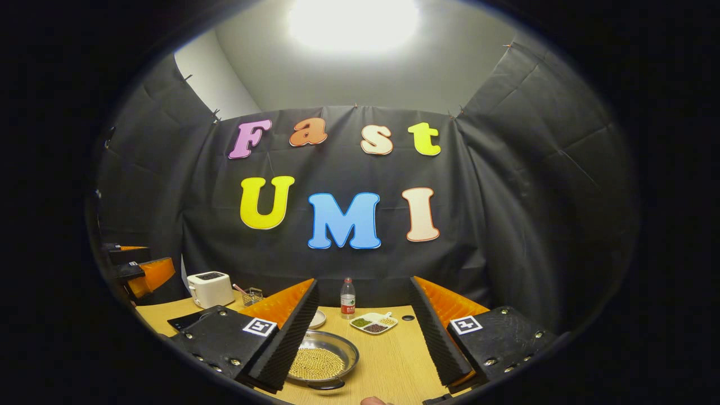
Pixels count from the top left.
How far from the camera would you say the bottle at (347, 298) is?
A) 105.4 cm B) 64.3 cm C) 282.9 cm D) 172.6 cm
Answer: B
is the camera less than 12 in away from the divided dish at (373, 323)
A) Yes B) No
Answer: B
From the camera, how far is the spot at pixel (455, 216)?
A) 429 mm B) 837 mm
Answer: B
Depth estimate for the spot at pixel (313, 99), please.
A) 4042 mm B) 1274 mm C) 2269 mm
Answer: C
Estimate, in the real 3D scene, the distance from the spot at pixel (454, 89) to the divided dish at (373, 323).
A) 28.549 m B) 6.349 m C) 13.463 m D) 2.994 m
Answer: D
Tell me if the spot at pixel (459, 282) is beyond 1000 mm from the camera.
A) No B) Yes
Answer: A
